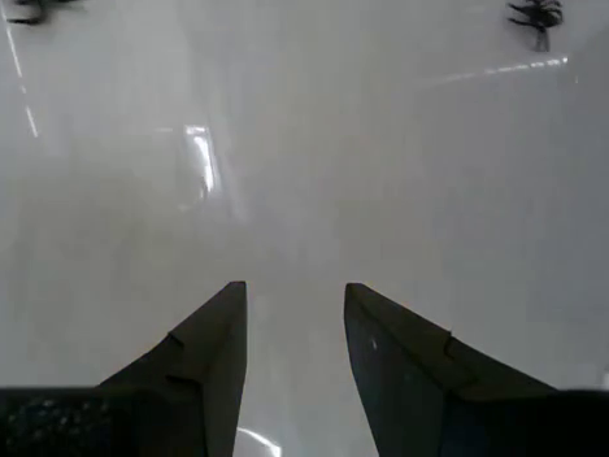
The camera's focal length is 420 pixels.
[request] With respect to the gripper, is the black spider near (543, 9) located on the left or on the right? Reply in plain English.
[reply] To line up with the black spider near (543, 9), the gripper must shift right.
[request] depth from camera for the black spider near (543, 9)
Reply in plain English.
[reply] The camera depth at the black spider near (543, 9) is 8.2 inches.
[request] Give the up/down error between the gripper's forward axis and the black spider near (543, 9), measured in the wrist camera view. Reply in plain English.
[reply] Aligning the fingers with the black spider near (543, 9), as seen in the wrist camera, takes a vertical move of 3.4 inches up.
